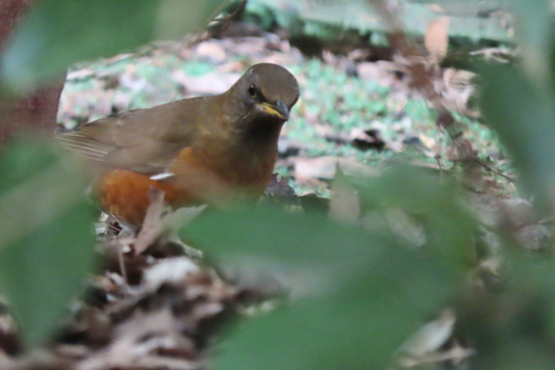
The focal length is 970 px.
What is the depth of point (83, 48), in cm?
28.2
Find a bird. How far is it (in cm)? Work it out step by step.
Position in the image: (190, 146)
Endpoints: (93, 179), (296, 101)
Size in the image = √((296 - 93)² + (179 - 101)²) = 217 px
True size ≈ 14.0 cm
Distance = focal length × true size / size in the image = 970 × 14.0 / 217 = 62.6 cm
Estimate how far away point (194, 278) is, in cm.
51.1
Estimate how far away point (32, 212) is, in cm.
28.8
